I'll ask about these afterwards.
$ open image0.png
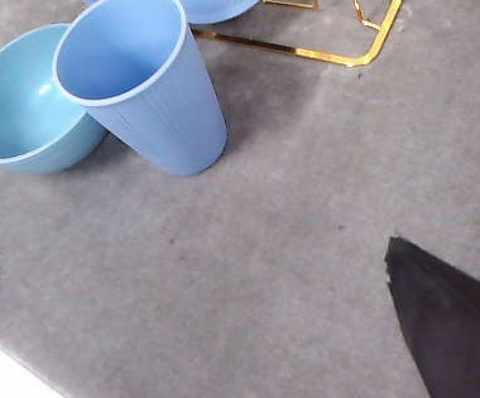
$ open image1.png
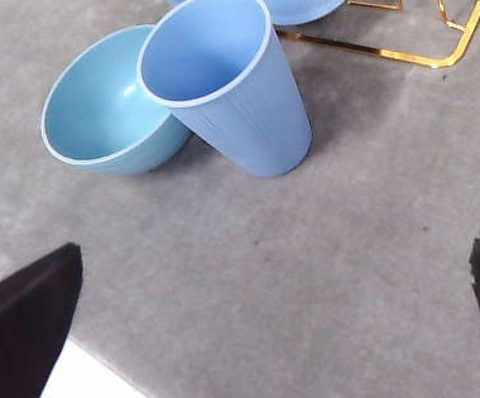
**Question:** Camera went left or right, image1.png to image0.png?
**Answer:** right

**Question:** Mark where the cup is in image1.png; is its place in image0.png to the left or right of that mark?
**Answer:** left

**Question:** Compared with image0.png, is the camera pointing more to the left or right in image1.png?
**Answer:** left

